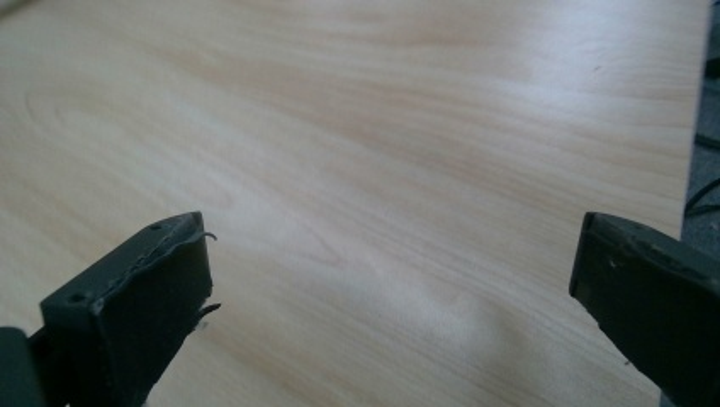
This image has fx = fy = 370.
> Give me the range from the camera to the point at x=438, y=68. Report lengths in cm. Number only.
17.0
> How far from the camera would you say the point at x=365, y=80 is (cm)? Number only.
16.8
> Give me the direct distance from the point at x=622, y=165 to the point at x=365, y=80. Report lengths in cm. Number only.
11.0
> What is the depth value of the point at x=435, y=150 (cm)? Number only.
14.7
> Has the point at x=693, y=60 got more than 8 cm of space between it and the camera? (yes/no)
Yes.
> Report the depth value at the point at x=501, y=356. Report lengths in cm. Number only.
10.9
